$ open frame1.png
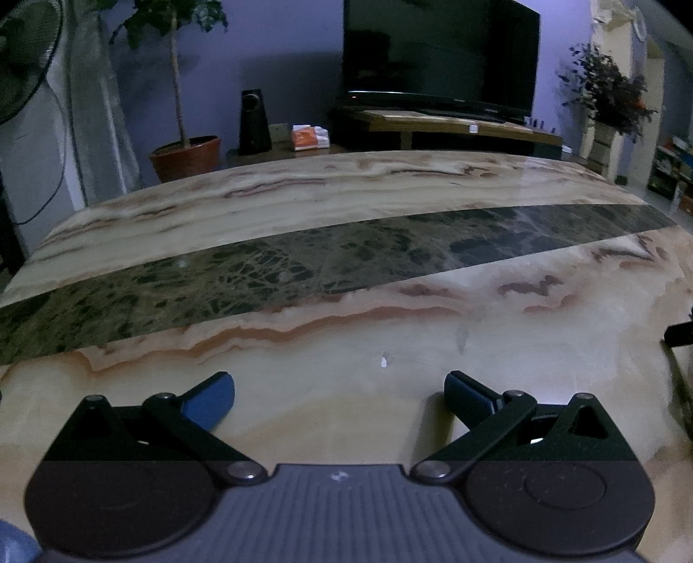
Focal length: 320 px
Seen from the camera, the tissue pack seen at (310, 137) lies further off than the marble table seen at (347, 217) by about 0.758 meters.
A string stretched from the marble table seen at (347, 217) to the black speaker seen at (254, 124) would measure 0.965 meters.
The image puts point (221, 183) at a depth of 0.428 meters.
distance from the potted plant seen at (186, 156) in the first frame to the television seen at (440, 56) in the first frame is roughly 1.069 meters
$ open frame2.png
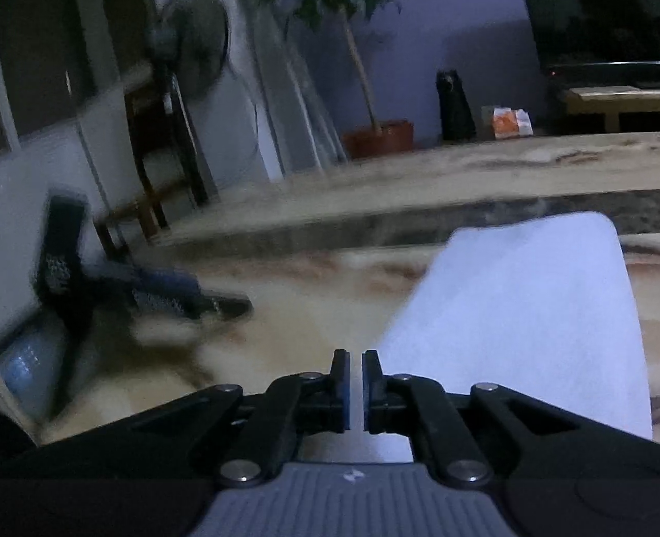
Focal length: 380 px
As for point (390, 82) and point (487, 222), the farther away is point (390, 82).
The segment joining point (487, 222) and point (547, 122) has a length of 1.115 meters.
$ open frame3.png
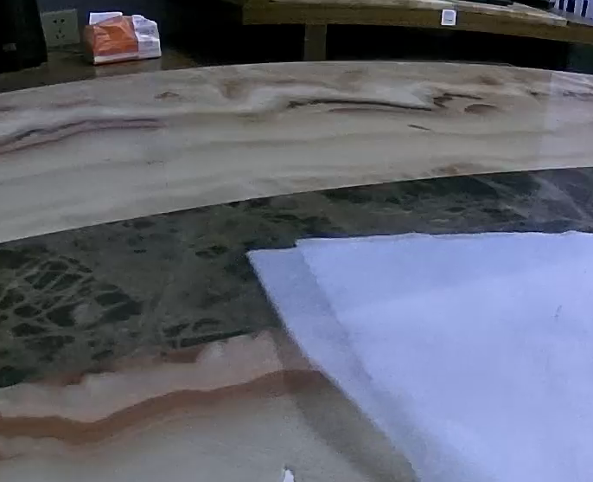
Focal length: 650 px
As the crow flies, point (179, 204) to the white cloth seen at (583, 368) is 0.200 meters.
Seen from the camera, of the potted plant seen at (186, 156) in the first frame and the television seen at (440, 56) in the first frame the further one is the television.
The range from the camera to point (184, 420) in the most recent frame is 0.184 meters.
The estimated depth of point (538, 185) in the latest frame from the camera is 0.390 meters.
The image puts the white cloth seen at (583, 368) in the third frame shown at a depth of 0.226 meters.
